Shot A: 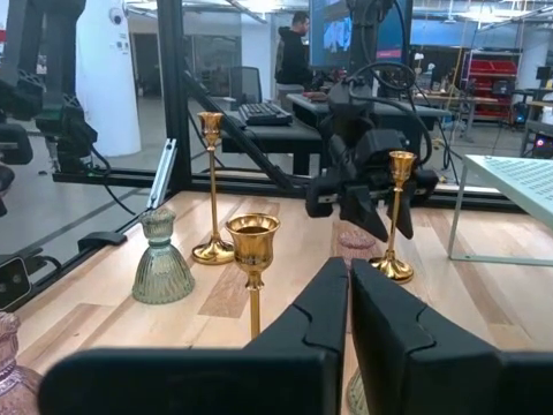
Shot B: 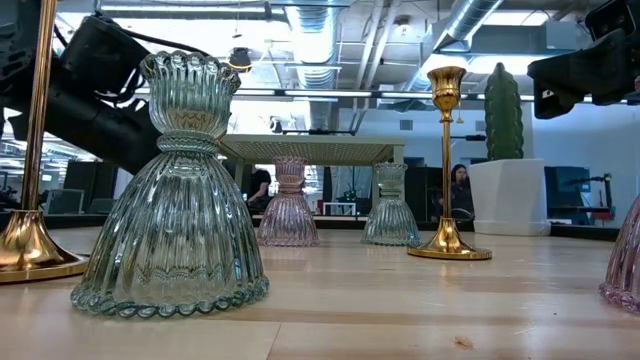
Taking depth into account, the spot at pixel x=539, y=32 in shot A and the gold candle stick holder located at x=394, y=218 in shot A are 171.5 inches apart.
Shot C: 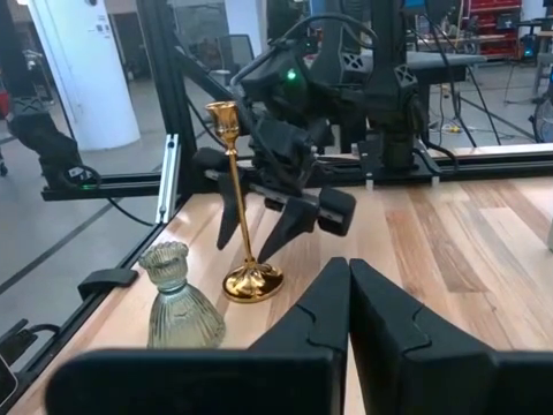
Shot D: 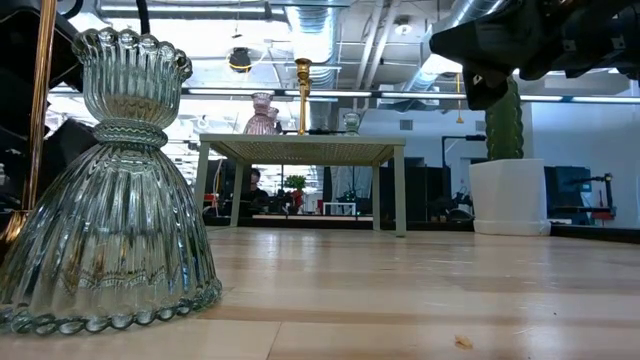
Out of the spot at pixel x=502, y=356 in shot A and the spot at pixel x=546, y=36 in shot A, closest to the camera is the spot at pixel x=502, y=356 in shot A.
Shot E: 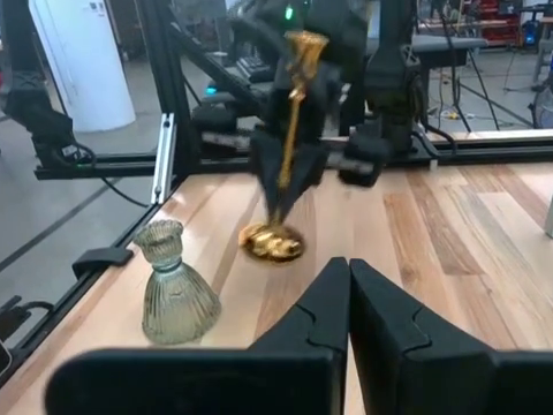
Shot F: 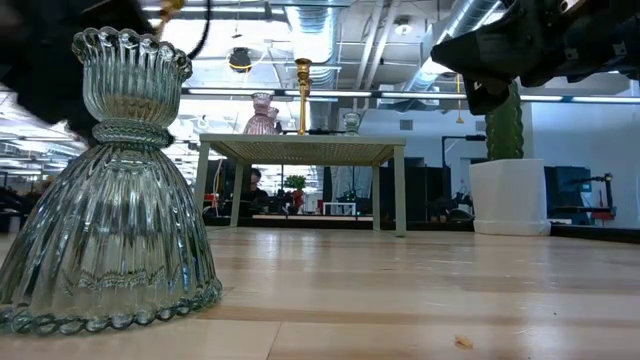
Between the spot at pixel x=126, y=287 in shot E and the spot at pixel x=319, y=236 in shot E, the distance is 8.3 inches.
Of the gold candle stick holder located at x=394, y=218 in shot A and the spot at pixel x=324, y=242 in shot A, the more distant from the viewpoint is the spot at pixel x=324, y=242 in shot A.
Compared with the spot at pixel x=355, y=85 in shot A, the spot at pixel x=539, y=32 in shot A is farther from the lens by 118.5 inches.
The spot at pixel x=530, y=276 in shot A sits 18.5 inches from the camera.
